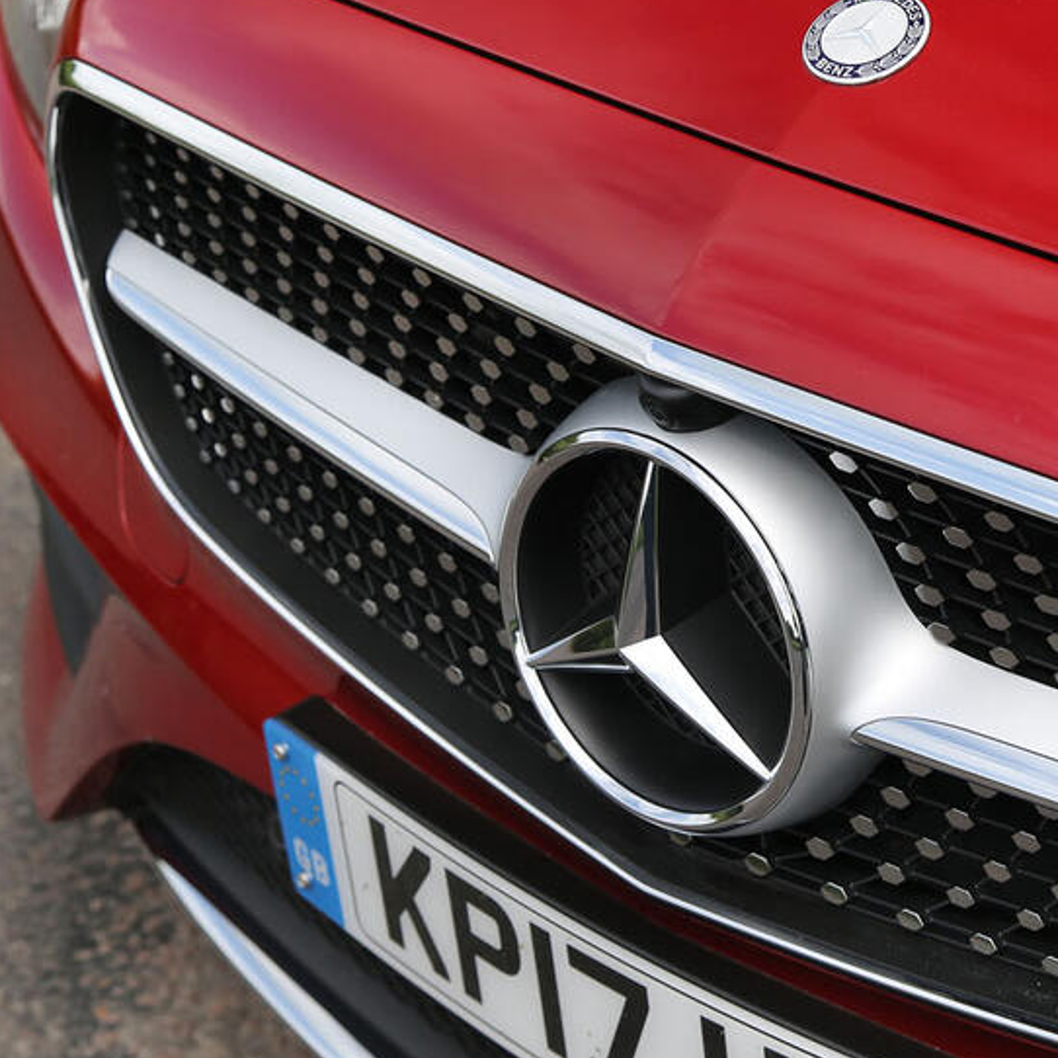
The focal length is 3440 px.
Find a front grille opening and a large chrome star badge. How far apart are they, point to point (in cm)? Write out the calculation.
Front grille opening: pixel (928, 826), depth ~ 166.5 cm
Large chrome star badge: pixel (656, 635), depth ~ 164.8 cm
Difference across the image ~ 16.0 cm
Depth difference = 166.5 - 164.8 = 1.7 cm
Total distance = sqrt(difference across the image**2 + depth difference**2) = sqrt(16.0**2 + 1.7**2) = 16.1 cm
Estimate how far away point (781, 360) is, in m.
1.580
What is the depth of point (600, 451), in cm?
164.6
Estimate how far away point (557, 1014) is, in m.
1.823
